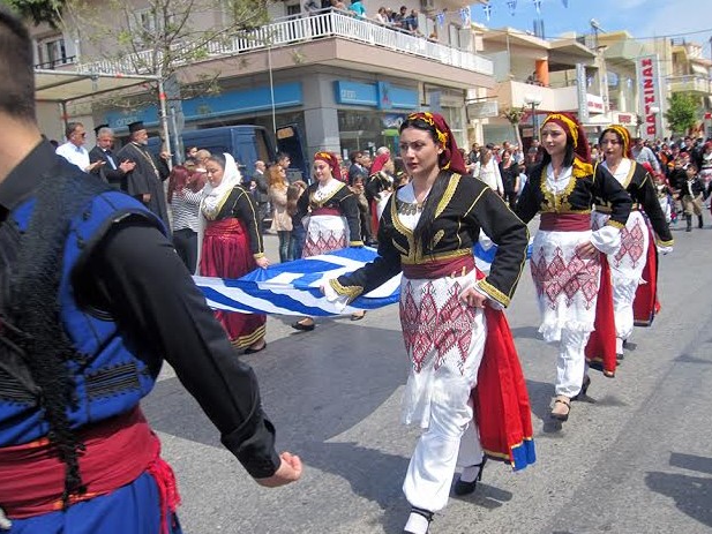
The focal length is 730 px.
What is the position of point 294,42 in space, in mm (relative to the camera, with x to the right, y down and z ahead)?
(-1765, -6494, 21205)

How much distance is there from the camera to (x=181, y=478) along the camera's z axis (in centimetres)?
426

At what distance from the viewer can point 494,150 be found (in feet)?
64.4

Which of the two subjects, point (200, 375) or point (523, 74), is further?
point (523, 74)

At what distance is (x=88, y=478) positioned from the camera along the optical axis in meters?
1.52

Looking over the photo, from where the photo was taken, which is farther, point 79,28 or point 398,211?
point 79,28

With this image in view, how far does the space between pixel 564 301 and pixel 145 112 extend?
73.2 feet

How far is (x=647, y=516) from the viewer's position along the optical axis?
3.54 meters

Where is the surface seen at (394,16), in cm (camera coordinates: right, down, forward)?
(132, -869, 2548)

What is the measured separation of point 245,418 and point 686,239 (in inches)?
540

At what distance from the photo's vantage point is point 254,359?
685 centimetres

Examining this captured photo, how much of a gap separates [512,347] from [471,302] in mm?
396

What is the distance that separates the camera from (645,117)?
48.5 metres

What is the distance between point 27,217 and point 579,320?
4.15 metres

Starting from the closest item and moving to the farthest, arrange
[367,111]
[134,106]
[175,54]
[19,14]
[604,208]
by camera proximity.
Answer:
[19,14], [604,208], [175,54], [134,106], [367,111]

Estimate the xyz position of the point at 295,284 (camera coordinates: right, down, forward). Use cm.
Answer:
(-44, 13, 540)

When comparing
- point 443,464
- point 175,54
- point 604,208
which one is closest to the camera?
point 443,464

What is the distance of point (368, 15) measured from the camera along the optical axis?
26125 millimetres

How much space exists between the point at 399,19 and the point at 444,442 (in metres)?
24.0

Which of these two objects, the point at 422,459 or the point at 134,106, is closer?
the point at 422,459

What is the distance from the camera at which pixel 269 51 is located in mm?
21127

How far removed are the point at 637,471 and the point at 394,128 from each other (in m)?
22.9

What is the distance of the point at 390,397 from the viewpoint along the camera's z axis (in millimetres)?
5469
